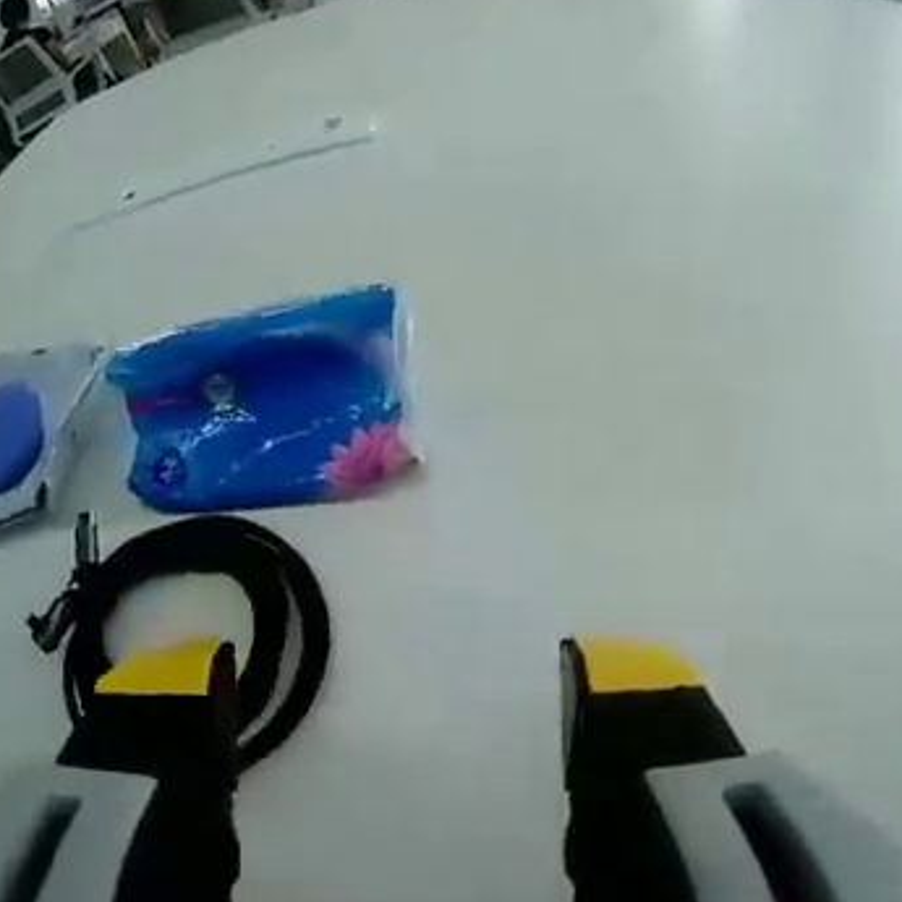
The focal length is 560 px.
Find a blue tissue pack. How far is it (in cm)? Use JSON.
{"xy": [262, 409], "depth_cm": 22.0}
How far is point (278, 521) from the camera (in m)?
0.21
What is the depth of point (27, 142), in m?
2.23
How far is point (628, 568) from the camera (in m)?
0.16
